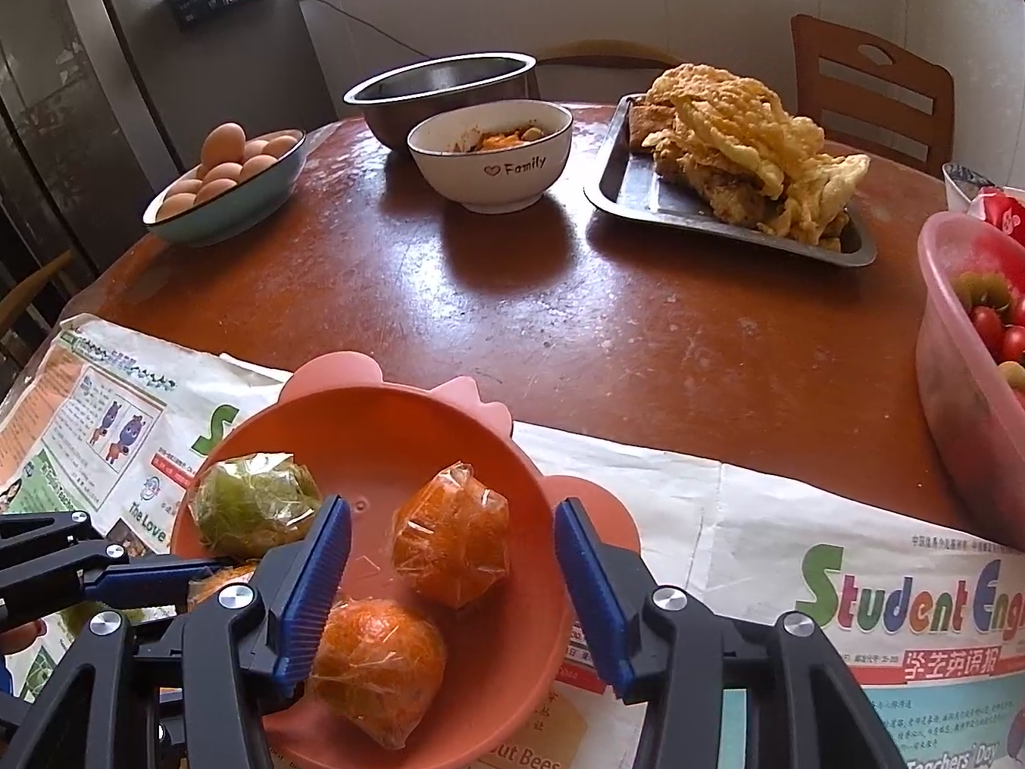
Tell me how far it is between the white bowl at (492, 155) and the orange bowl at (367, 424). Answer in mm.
174 millimeters
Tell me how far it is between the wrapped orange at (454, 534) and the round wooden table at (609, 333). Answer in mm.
137 millimeters
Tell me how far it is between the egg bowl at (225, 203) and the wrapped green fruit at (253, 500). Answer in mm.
304 millimeters
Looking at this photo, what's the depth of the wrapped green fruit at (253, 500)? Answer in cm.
14.6 centimeters
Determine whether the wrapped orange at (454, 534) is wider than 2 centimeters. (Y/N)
Y
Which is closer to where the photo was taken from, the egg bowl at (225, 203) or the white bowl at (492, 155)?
the white bowl
